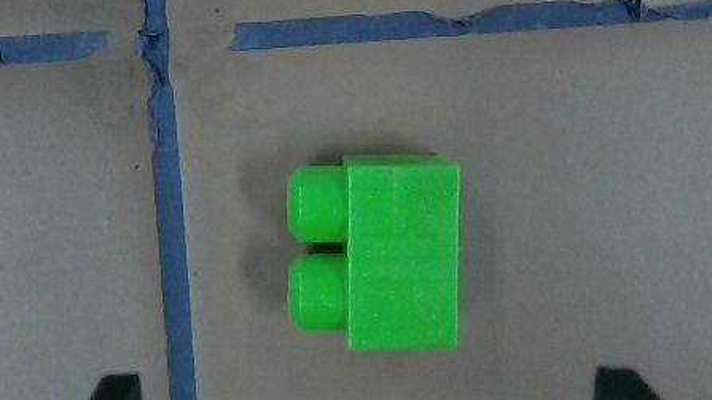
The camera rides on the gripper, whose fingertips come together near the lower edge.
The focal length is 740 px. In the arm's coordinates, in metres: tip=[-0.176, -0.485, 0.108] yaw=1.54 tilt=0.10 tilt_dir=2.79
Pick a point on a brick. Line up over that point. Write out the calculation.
Brick: at (378, 252)
Where the gripper would land: (337, 288)
Error right in the image ≈ 0.015 m
Error up in the image ≈ 0.012 m
Image right, in the arm's axes = (cos(yaw), sin(yaw)) = (cos(1.54), sin(1.54)) = (0.031, 1.000)
Image up, in the arm's axes = (-sin(yaw), cos(yaw)) = (-1.000, 0.031)
Move = error right · image right + error up · image up = 0.015 · (0.031, 1.000) + 0.012 · (-1.000, 0.031) = (-0.012, 0.015) m
Goal = tip + move = (-0.176, -0.485) + (-0.012, 0.015) = (-0.188, -0.470) m
Distance to move = √((-0.012)² + 0.015²) = 0.019 m
Lined up before the move (within 0.02 m)? 0.019 < 0.02, so yes
